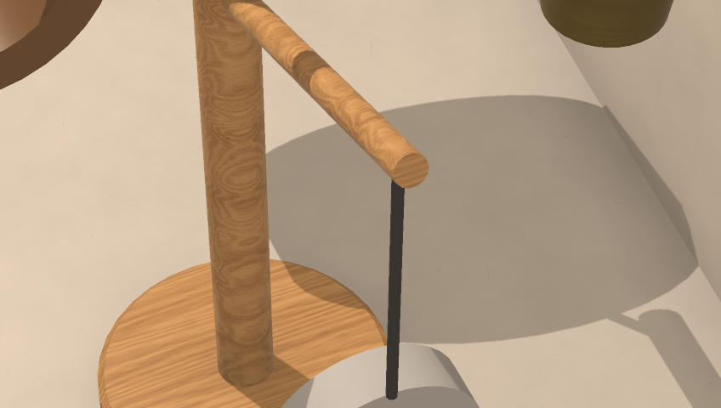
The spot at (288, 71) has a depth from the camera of 0.642 metres.
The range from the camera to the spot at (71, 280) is 0.901 metres.
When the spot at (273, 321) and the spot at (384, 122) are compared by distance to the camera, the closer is the spot at (384, 122).
